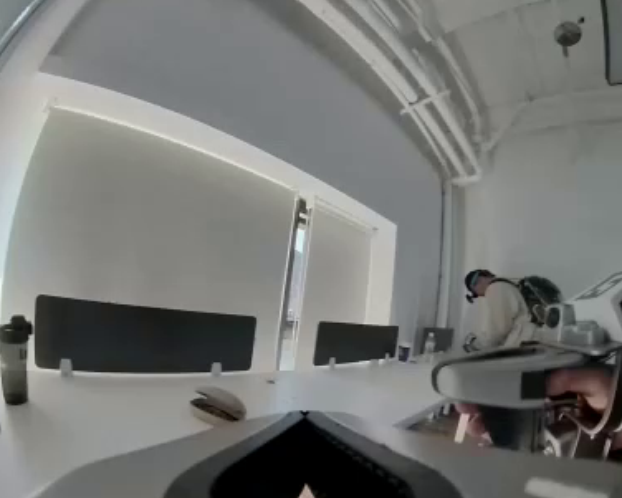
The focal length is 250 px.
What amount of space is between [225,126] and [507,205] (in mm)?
3342

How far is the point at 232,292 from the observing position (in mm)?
1164

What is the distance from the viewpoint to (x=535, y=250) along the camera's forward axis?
2.39 meters

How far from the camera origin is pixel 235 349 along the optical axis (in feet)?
3.02

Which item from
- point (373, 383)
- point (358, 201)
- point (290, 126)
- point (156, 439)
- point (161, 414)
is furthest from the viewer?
point (358, 201)

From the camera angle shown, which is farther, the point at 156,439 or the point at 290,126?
the point at 290,126

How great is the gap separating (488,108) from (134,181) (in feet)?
13.84

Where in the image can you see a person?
(498, 313)

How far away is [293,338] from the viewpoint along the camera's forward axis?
4.681 feet

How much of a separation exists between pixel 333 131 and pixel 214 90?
2.679ft

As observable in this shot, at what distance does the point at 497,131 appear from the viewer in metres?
2.89

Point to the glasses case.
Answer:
[219,406]

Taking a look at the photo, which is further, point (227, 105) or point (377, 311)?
point (377, 311)

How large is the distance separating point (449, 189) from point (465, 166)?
1.210 ft

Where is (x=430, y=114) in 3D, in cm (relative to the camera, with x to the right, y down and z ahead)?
(113.8, -132.7, 221.3)

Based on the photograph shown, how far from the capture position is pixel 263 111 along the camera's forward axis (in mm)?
1254

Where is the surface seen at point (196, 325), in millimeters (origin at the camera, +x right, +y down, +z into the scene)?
(-423, 268, 833)

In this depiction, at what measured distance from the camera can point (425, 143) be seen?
2.65 metres

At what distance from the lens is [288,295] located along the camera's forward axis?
1417 mm
